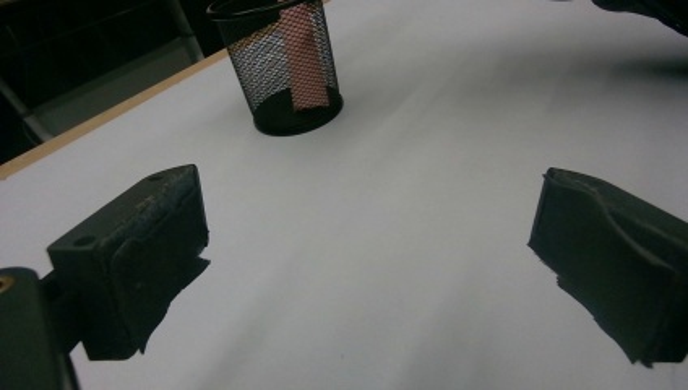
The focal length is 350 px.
Operator: How far from the camera would you say the point at (x=34, y=202) is? Roughly is fine. Write numbers in words.
Robot: two hundred eighty-nine millimetres
Operator: Give me the range from the camera to the point at (x=33, y=158). Roughly is fine. Write numbers in words.
Robot: three hundred eighty-four millimetres
Operator: depth check: the point at (x=560, y=187) vs the point at (x=552, y=363), which is farther
Robot: the point at (x=552, y=363)
Operator: Is the point at (x=335, y=200) less than 500 millimetres from the camera? Answer yes or no.
Robot: yes
Operator: Give me the depth of the point at (x=653, y=242). Roughly is fine. Write numbers in words.
Robot: fifty-eight millimetres
Operator: Judging from the image, how far is the point at (x=33, y=158) from the point at (x=335, y=200)? Roughly is fine. Write numbers in words.
Robot: three hundred seventy-five millimetres
Operator: distance from camera to the point at (x=458, y=312)? Roughly is fine. Write numbers in words.
Robot: one hundred fifty-four millimetres
Operator: Distance from the point at (x=34, y=202) to the point at (x=458, y=312)? Roughly is fine. Write numbers in words.
Robot: three hundred thirty-seven millimetres
